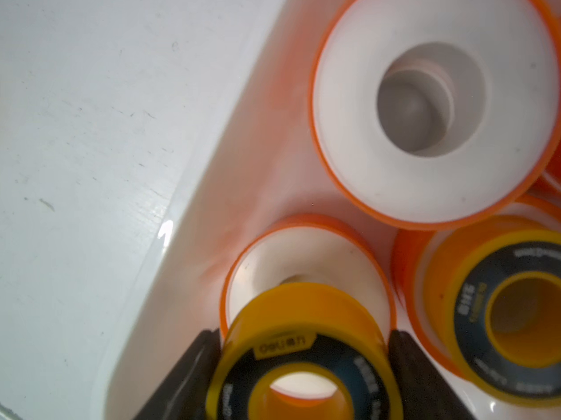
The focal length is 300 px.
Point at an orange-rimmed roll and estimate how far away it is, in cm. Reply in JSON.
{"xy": [439, 91], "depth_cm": 10.5}
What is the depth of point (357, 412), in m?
0.079
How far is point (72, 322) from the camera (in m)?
0.167
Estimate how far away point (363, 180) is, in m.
0.092
